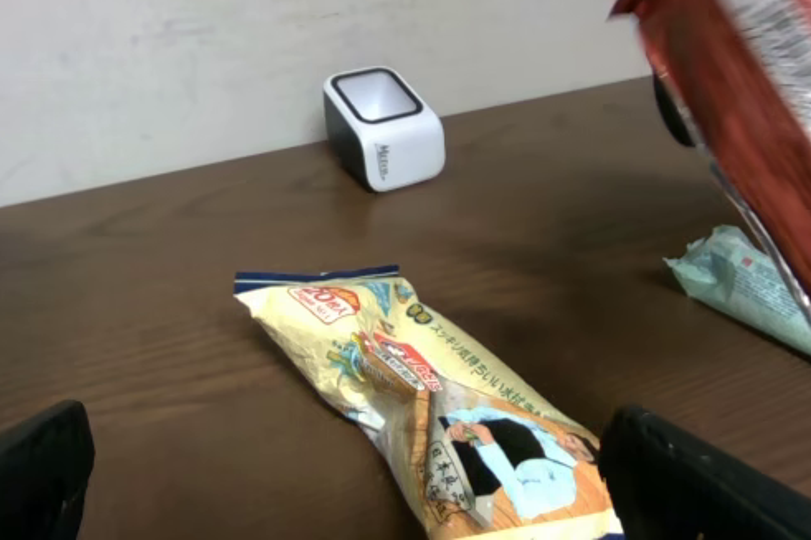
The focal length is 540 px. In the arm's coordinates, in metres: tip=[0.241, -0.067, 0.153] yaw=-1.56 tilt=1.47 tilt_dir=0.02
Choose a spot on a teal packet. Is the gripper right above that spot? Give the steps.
Teal packet: at (729, 276)
Where the gripper would land: below the image
Offset right in the image ≈ 0.236 m
Offset up in the image ≈ 0.211 m
Image right, in the arm's axes = (cos(yaw), sin(yaw)) = (cos(-1.56), sin(-1.56)) = (0.011, -1.000)
Image up, in the arm's axes = (-sin(yaw), cos(yaw)) = (1.000, 0.011)
Move = offset right * image right + offset up * image up = 0.236 * (0.011, -1.000) + 0.211 * (1.000, 0.011) = (0.214, -0.234) m
Target = tip + move = (0.241, -0.067) + (0.214, -0.234) = (0.455, -0.301) m
Length of the move = sqrt(0.214^2 + (-0.234)^2) = 0.317 m
Lined up (within 0.02 m)? 0.317 >= 0.02, so no
